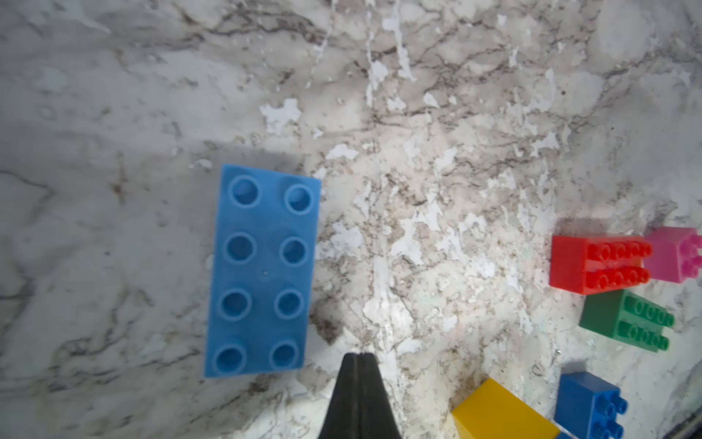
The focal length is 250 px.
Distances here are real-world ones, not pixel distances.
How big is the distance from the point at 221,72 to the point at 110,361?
104mm

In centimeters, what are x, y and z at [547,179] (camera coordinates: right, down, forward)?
(12.3, -2.7, 15.7)

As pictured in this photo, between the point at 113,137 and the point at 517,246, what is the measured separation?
19.8 centimetres

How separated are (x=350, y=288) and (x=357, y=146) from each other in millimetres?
61

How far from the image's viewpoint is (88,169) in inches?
3.16

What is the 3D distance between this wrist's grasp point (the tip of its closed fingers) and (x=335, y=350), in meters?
0.021

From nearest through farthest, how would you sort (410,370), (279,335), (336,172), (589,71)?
(279,335), (336,172), (410,370), (589,71)

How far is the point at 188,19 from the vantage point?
0.286 feet

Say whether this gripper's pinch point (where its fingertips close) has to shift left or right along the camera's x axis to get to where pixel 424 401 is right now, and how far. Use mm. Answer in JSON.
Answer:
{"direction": "right", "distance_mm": 38}

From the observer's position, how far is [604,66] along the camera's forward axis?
17.1 centimetres

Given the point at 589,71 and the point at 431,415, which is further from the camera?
the point at 589,71

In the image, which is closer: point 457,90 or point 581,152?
point 457,90

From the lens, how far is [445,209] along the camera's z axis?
13.1 cm

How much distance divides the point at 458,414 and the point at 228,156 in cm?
16.9

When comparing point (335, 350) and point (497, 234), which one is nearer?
point (335, 350)

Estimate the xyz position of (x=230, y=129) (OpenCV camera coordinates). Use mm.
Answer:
(-47, -34, 94)

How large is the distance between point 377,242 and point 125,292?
0.097 m

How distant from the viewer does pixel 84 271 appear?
8.1cm

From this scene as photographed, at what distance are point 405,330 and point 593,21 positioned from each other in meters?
0.226

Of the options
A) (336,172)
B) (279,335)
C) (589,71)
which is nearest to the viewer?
(279,335)

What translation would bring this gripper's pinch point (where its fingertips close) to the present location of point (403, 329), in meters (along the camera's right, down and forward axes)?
(0.025, 0.000, 0.031)

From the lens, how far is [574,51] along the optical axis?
0.159m

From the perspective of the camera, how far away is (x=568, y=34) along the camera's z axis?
0.156 meters

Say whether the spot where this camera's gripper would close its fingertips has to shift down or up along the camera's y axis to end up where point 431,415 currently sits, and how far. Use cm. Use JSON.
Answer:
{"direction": "down", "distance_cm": 4.8}

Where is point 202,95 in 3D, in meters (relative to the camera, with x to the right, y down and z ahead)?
(-0.055, -0.044, 0.090)

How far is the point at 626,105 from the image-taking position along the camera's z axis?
18.2cm

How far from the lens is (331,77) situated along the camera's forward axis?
0.106 meters
